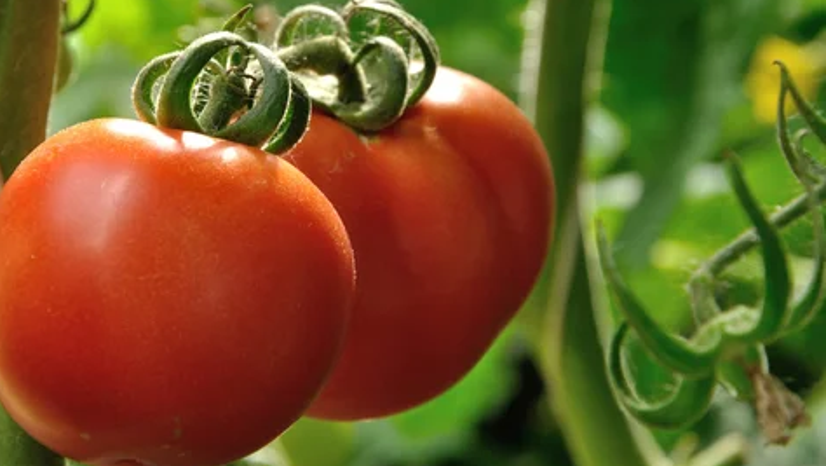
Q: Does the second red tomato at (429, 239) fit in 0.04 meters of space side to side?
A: No.
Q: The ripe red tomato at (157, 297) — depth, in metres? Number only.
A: 0.389
